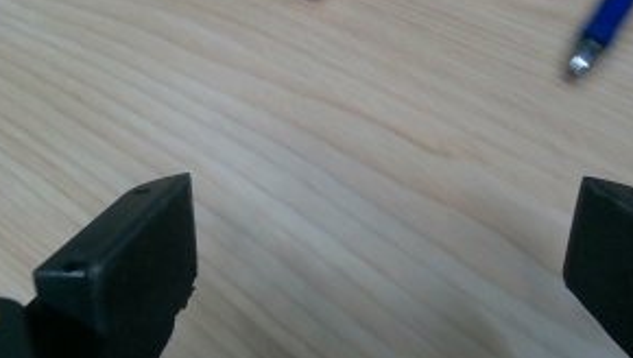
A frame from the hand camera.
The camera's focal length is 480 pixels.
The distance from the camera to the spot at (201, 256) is 128 millimeters.
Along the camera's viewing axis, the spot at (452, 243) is 128 millimeters out.
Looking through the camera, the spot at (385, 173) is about 140 millimeters away.
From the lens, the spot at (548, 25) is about 173 millimeters away.
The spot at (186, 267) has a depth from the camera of 93 millimeters.
